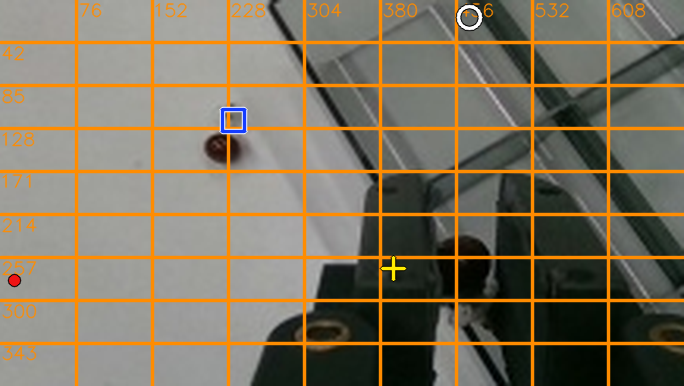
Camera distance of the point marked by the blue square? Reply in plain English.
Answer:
In camera coordinates, the point marked by the blue square has a depth of 22.5 centimeters.
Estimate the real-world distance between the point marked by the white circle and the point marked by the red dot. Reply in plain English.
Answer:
The actual distance between the point marked by the white circle and the point marked by the red dot is close to 16.8 centimeters.
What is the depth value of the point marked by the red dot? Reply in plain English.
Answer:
Judging by eye, the point marked by the red dot is 21.9 centimeters from the camera.
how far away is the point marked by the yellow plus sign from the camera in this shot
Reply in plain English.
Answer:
The picture puts the point marked by the yellow plus sign at a depth of 7.3 centimeters.
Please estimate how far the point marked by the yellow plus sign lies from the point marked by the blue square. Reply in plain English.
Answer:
The distance of the point marked by the yellow plus sign from the point marked by the blue square is about 16.1 centimeters.
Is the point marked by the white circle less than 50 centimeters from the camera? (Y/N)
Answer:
Y.
